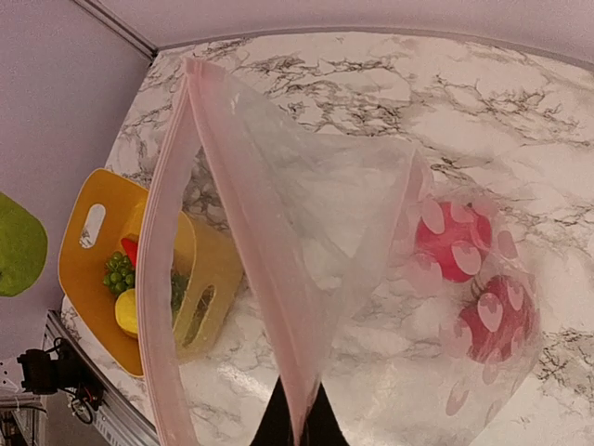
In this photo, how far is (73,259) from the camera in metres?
0.459

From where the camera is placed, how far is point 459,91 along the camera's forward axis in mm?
343

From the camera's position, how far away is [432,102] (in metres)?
0.357

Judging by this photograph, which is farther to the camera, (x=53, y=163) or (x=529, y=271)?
(x=53, y=163)

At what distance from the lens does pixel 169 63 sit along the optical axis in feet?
2.080

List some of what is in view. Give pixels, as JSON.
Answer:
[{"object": "pinkish zipper", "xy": [243, 243]}]

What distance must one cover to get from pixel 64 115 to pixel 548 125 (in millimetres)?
896

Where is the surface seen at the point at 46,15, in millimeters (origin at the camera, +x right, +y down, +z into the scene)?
(-543, -458, 467)

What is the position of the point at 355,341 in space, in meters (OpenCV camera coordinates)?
(0.074, 0.134, 0.332)

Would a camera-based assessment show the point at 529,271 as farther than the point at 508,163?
No

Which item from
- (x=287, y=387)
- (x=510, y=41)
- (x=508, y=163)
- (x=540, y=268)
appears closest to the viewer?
(x=287, y=387)

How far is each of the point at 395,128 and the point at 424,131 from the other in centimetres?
3.6

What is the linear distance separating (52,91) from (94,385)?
25.14 inches

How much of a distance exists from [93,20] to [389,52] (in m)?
0.685

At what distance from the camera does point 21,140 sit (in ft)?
1.684

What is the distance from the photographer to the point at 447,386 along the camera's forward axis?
0.901 feet

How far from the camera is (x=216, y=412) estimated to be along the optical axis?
0.383 m

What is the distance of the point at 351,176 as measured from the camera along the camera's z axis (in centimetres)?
37.4
